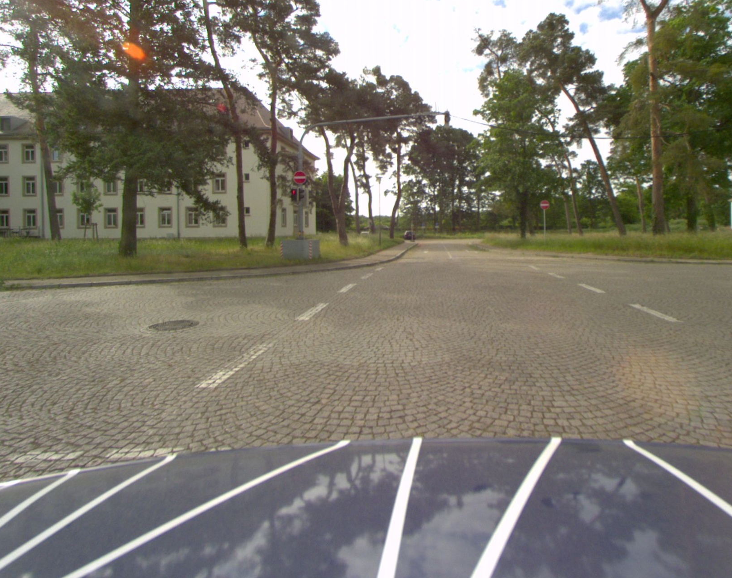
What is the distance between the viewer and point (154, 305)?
10103mm

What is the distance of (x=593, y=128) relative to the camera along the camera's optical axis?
29.8 m

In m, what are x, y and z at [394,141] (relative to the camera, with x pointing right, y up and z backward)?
(2.02, 9.82, -26.30)

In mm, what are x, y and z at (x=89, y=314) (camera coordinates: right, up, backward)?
(-5589, -427, -9457)

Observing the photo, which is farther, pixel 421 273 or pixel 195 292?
pixel 421 273

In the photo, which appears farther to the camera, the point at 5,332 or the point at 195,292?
the point at 195,292

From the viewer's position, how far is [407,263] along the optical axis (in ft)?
66.8

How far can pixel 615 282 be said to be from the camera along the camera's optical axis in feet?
36.6

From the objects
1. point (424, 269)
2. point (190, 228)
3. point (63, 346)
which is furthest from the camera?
point (190, 228)

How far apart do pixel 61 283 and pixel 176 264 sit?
14.6ft

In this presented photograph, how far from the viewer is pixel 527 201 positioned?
30.3 m

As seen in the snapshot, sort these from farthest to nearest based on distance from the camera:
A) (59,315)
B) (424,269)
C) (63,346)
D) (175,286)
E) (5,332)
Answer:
(424,269)
(175,286)
(59,315)
(5,332)
(63,346)

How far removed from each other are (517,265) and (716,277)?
277 inches

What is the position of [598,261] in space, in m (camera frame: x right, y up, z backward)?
(11.66, 1.34, -19.13)

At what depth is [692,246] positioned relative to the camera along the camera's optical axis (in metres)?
18.0

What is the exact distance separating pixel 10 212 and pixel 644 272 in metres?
59.3

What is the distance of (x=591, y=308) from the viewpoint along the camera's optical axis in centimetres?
770

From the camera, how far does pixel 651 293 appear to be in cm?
927

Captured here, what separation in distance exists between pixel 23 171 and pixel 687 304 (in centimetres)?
5979

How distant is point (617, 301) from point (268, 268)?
1302cm

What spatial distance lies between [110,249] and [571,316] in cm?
2406

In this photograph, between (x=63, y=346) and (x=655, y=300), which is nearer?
(x=63, y=346)

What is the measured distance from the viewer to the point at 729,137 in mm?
23874
